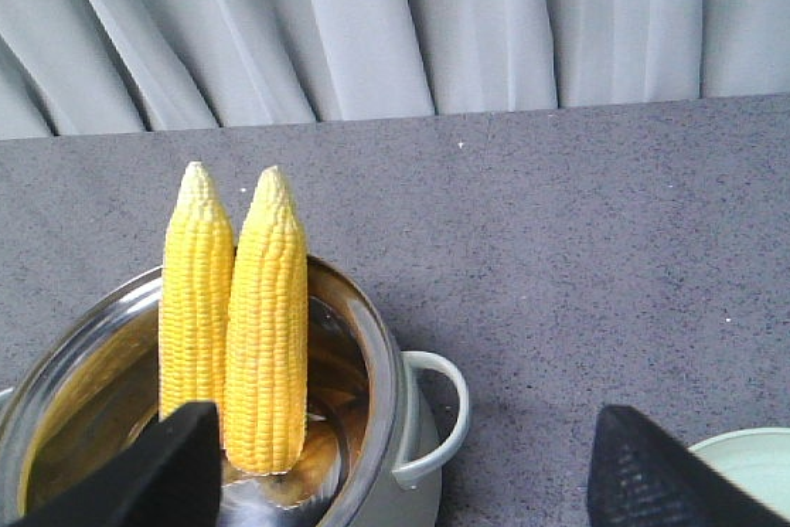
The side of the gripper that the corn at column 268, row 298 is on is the left.
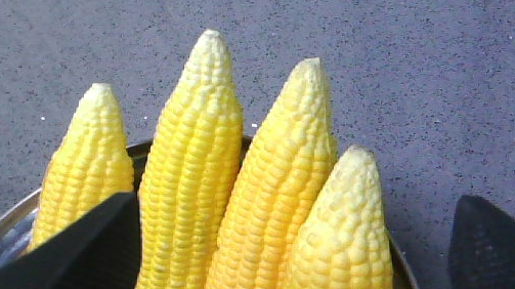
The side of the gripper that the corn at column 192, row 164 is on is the left.
